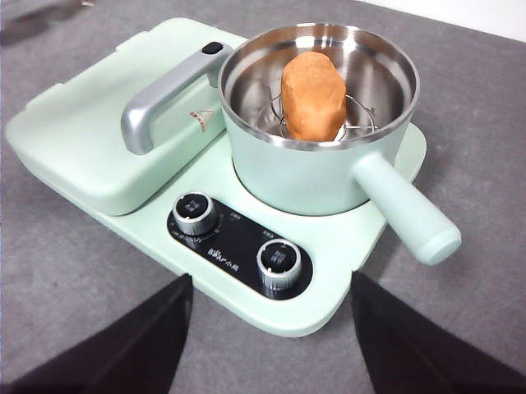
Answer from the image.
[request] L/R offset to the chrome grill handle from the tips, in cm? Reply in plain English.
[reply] 8.6 cm left, more or less.
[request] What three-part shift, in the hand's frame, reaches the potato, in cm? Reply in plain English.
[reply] 3.4 cm right, 4.2 cm up and 19.5 cm forward in the gripper frame.
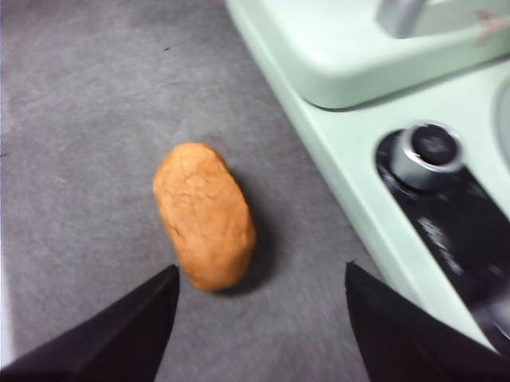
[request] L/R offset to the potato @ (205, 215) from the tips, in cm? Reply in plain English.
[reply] 3.2 cm left, more or less.
